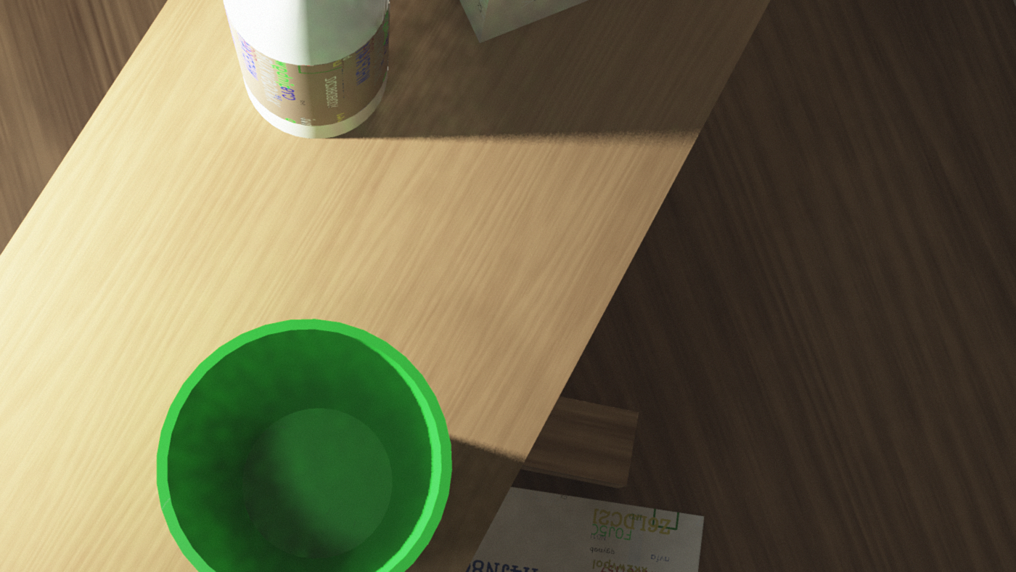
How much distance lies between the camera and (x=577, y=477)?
91.9 cm

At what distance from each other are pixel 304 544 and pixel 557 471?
45.4 cm

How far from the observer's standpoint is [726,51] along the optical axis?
0.52 metres

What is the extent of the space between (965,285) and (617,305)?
258mm

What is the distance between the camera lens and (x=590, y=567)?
35.66 inches

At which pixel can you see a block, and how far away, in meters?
[585,443], 0.909 meters

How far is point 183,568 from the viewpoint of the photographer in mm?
461

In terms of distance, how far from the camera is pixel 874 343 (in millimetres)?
976

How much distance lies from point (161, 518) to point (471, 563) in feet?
1.50

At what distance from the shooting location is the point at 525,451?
0.48m

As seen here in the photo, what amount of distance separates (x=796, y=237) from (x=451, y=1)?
533 millimetres

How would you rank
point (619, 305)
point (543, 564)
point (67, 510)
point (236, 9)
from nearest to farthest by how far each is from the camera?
1. point (236, 9)
2. point (67, 510)
3. point (543, 564)
4. point (619, 305)

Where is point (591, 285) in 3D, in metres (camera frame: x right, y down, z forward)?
(0.030, 0.000, 0.495)

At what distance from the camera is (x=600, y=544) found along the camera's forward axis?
90.9 cm

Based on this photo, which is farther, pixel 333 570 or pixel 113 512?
pixel 113 512

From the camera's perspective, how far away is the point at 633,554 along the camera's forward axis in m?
0.91

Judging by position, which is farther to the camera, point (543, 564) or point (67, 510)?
point (543, 564)

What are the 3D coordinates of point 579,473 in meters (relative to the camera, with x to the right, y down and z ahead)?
(0.047, 0.124, 0.904)
